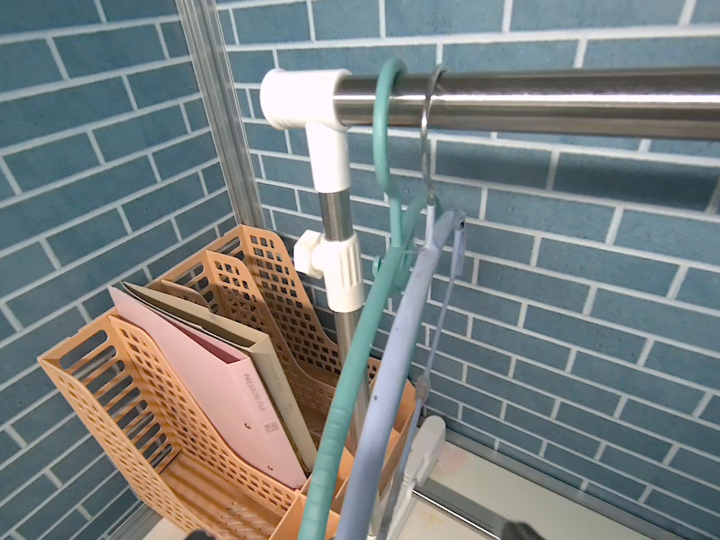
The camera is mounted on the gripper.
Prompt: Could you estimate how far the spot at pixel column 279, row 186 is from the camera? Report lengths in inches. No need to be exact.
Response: 24 in.

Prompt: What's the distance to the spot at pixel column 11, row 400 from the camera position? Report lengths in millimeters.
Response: Approximately 419 mm.

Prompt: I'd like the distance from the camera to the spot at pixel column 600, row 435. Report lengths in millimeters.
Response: 491 mm, roughly.

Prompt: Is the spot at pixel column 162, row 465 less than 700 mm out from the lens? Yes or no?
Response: yes

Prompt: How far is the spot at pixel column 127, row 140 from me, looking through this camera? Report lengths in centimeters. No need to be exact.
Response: Close to 48 cm.

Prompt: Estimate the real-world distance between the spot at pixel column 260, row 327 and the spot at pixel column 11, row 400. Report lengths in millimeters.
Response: Estimated: 304 mm.

